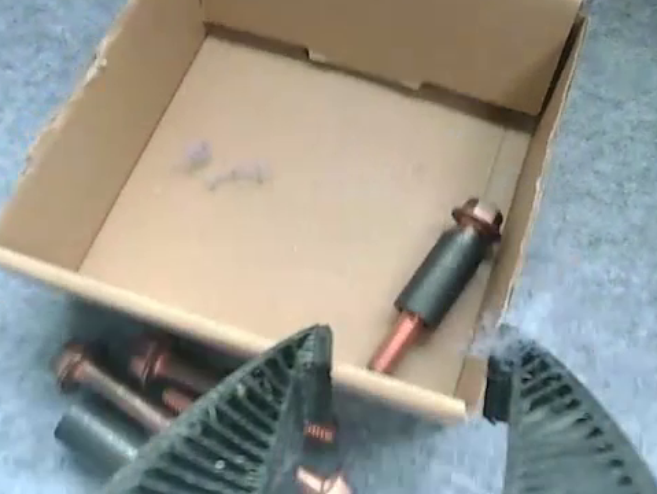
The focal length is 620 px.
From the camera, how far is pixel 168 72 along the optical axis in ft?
0.839

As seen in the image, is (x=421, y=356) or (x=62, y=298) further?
(x=62, y=298)

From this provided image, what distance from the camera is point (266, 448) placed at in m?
0.084

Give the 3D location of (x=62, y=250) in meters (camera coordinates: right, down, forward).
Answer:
(-0.093, 0.001, 0.229)

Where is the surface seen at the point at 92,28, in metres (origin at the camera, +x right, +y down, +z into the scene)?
(-0.105, -0.098, 0.285)

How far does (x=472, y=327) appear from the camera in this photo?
0.222 m

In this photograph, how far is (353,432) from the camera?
21.6 cm

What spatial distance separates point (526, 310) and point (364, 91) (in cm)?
11.1

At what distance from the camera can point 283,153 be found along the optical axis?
0.823ft

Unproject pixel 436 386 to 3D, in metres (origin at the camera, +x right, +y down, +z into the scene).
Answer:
(0.038, 0.049, 0.217)

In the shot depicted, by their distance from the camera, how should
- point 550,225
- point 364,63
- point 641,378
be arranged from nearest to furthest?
1. point 641,378
2. point 550,225
3. point 364,63

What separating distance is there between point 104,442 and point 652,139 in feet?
0.757

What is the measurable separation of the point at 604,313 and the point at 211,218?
15.2cm

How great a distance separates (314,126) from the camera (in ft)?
0.832

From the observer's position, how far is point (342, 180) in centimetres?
24.5

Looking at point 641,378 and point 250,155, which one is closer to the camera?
point 641,378

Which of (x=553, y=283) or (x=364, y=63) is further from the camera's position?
(x=364, y=63)

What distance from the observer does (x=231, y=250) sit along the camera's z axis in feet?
0.786

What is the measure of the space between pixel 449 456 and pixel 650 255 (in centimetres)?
10.6

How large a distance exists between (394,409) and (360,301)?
40 mm

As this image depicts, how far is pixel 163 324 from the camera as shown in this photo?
18.7cm

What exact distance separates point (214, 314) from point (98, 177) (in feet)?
0.216

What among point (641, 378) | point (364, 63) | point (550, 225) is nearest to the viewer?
point (641, 378)
